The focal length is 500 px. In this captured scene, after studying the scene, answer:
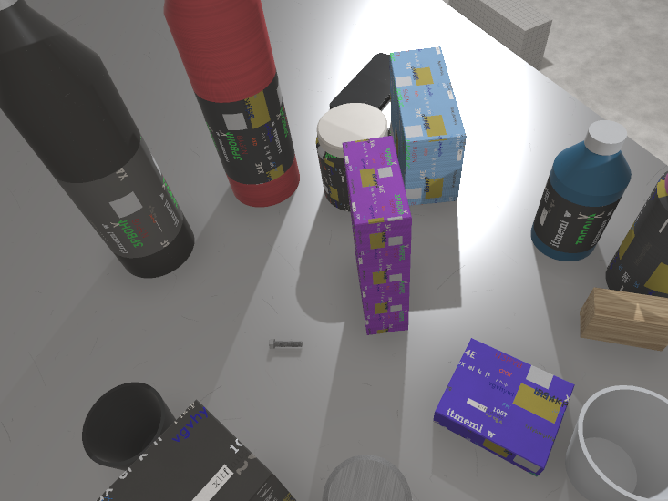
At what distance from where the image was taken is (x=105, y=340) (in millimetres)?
528

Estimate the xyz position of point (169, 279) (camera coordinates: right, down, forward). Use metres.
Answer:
(-0.187, 0.033, 0.568)

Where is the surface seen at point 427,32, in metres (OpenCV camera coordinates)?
(0.148, -0.345, 0.804)

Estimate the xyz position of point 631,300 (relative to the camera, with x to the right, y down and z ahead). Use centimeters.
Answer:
(26.1, 4.4, 44.4)

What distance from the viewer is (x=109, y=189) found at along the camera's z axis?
460 millimetres

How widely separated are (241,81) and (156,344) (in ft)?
0.913

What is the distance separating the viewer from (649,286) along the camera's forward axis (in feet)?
1.471

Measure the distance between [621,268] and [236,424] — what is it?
1.262 feet

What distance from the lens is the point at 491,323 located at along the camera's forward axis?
0.494 meters

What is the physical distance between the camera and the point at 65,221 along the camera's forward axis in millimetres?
639

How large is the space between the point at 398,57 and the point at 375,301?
318 millimetres

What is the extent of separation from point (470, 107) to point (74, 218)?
541mm

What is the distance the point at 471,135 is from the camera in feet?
2.147

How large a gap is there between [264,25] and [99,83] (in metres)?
0.160

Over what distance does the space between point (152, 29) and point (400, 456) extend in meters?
0.833

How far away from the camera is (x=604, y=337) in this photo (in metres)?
0.465

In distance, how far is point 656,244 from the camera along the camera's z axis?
16.40 inches

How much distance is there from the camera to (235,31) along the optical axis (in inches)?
17.44
